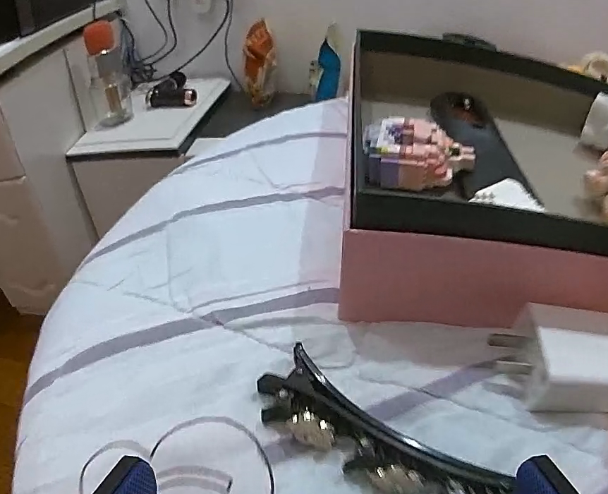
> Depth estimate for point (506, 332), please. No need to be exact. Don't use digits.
Sixteen centimetres
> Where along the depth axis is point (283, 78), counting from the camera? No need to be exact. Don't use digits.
One hundred twelve centimetres
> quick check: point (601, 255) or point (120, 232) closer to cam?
Point (601, 255)
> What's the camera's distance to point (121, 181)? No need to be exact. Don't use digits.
Ninety-three centimetres
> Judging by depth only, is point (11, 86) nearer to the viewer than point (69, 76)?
Yes
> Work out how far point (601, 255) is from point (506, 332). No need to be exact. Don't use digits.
Five centimetres
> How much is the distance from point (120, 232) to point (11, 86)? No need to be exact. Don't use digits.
Seventy-four centimetres
